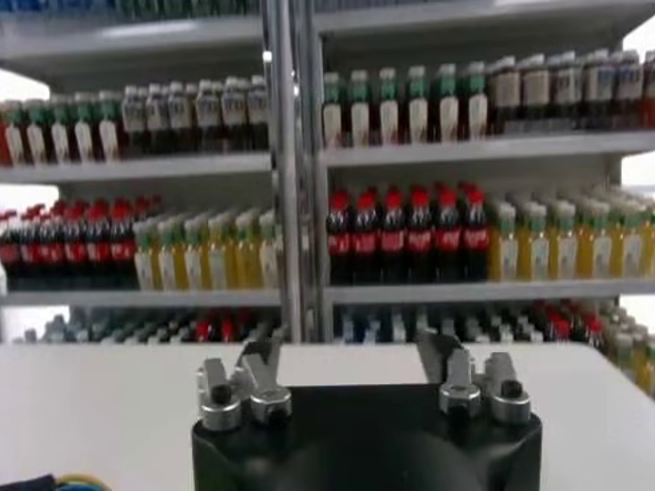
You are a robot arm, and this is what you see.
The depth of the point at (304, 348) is 63.2 cm.
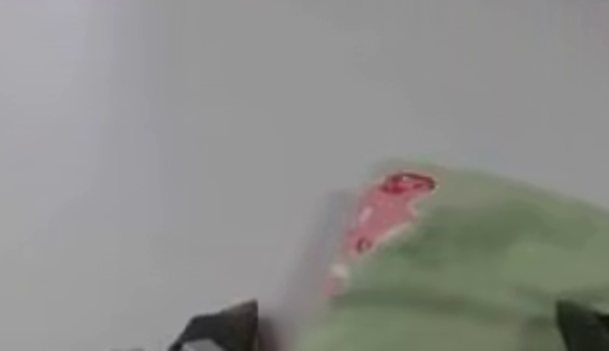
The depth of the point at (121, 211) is 27.8 cm.
